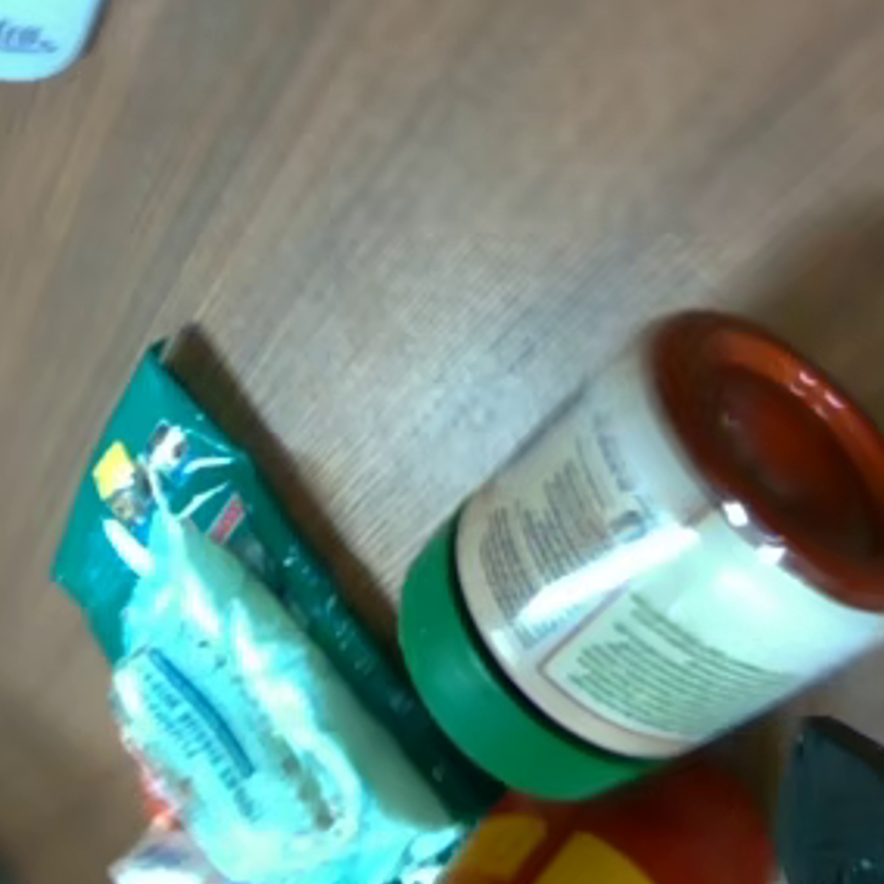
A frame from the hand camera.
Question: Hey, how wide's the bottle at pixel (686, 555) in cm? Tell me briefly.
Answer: The real-world width of the bottle at pixel (686, 555) is close to 5.9 cm.

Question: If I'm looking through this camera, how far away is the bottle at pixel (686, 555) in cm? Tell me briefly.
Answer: The camera is separated from the bottle at pixel (686, 555) by 15.8 cm.

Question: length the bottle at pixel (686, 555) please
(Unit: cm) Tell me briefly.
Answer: The estimated length of the bottle at pixel (686, 555) is 9.8 cm.

